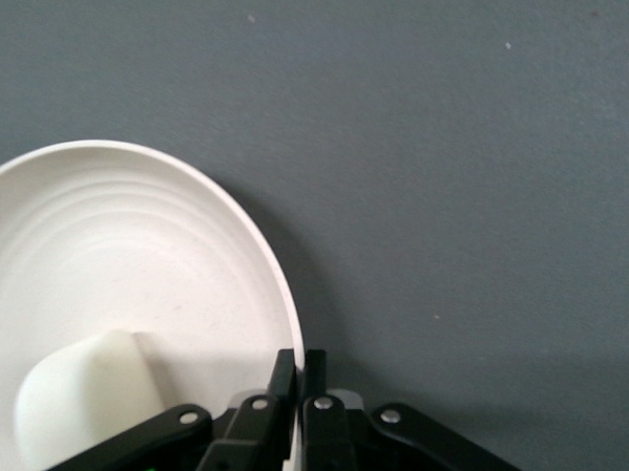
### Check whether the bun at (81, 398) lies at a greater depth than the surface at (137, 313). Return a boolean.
false

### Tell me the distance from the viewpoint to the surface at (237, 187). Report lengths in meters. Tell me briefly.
The range from the camera to the surface at (237, 187) is 0.184 m.

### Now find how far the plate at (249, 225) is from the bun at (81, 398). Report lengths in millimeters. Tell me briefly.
The bun at (81, 398) and the plate at (249, 225) sit about 99 mm from each other.

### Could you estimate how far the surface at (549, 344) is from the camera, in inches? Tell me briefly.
The surface at (549, 344) lies at roughly 6.0 in from the camera.

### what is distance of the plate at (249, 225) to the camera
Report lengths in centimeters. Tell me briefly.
Relative to the camera, the plate at (249, 225) sits at a depth of 15.7 cm.

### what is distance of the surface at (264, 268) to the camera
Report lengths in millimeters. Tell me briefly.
The surface at (264, 268) has a depth from the camera of 169 mm.

